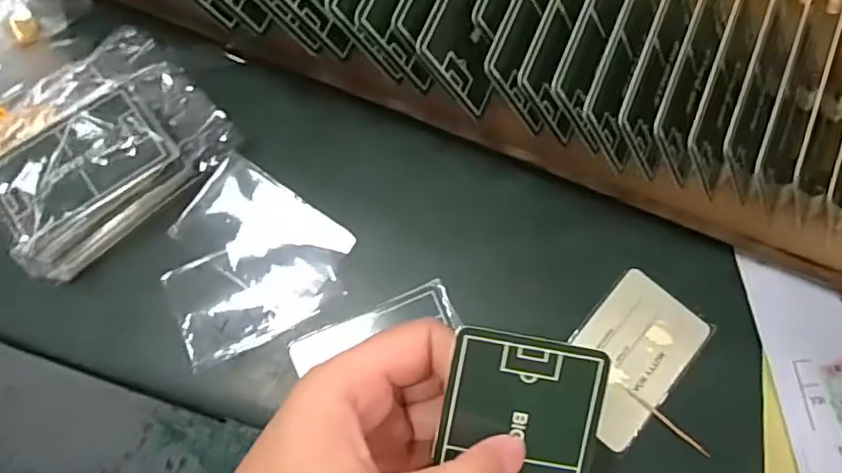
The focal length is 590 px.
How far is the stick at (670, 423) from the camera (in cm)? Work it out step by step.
Edge pixels: (624, 386), (708, 457)
Actual size ≈ 5.7 cm
Apparent size = √((708 - 624)² + (457 - 386)²) = 110 px
Distance = focal length · actual size / apparent size = 590 · 5.7 / 110 = 30.6 cm
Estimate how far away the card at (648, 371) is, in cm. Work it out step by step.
Edge pixels: (696, 314), (598, 439)
Actual size ≈ 8.5 cm
Apparent size = √((696 - 598)² + (439 - 314)²) = 159 px
Distance = focal length · actual size / apparent size = 590 · 8.5 / 159 = 31.5 cm
